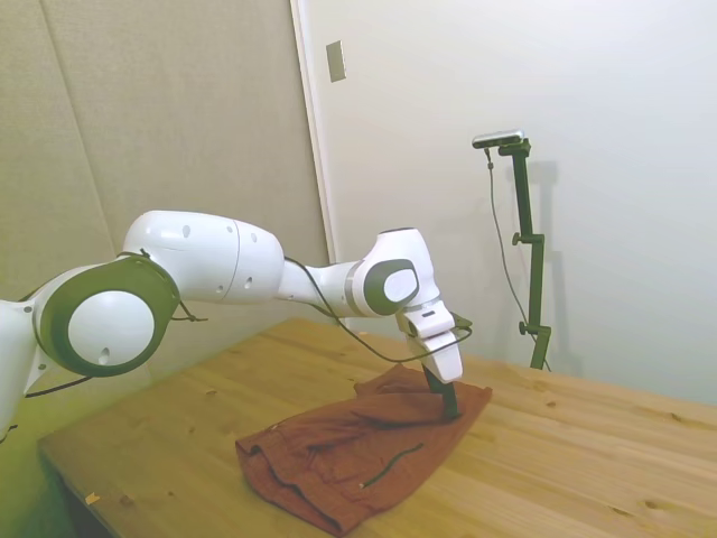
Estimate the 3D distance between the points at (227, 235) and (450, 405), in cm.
48.4
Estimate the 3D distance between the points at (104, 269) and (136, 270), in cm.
2.6
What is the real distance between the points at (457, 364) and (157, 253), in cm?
46.8
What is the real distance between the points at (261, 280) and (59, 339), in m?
0.217
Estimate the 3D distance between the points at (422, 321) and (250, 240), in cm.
32.2
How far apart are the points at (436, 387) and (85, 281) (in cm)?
63.2
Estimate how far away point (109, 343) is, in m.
0.384
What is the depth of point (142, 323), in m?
0.404
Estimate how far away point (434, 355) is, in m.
0.691
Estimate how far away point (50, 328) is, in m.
0.371
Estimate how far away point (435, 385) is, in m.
0.835
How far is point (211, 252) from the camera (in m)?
0.493
